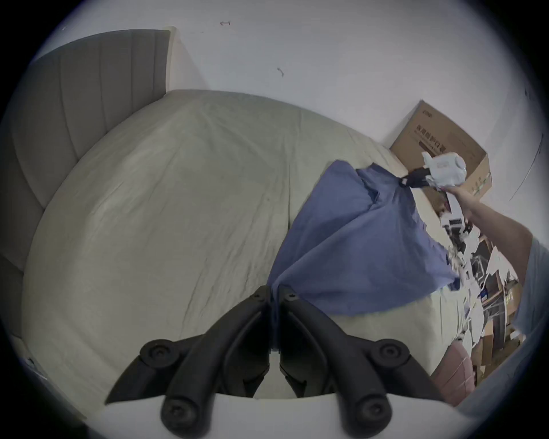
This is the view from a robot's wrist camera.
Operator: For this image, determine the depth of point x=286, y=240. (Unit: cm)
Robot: 23.7 centimetres.
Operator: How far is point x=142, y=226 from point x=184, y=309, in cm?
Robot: 13.1 centimetres.
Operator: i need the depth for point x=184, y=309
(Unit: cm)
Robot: 14.8 centimetres.
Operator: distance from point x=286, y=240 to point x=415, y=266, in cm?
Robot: 29.4 centimetres.
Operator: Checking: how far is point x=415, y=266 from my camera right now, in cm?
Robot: 25.5 centimetres.
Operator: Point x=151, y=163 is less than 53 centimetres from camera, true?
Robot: Yes.
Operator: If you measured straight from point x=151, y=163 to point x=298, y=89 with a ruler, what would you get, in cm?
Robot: 80.6 centimetres.
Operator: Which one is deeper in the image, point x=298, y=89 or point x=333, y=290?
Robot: Point x=298, y=89.
